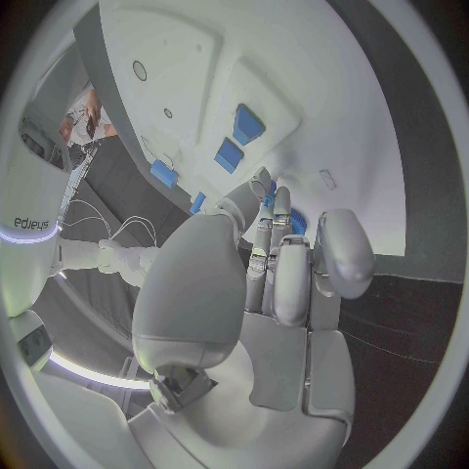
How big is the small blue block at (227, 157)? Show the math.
Real size ≈ 2.0 cm
Edge pixels: (222, 166), (235, 145)
Size in pixels = √((235 - 222)² + (166 - 145)²) = 25 px
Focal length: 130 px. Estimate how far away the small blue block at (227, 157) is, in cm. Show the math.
Distance = focal length · real size / size in pixels = 130 · 2.0 / 25 = 10.4 cm
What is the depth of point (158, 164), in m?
0.249
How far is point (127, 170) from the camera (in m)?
1.003
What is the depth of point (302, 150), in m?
0.090
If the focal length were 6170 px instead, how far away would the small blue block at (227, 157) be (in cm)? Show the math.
Distance = focal length · real size / size in pixels = 6170 · 2.0 / 25 = 493.6 cm
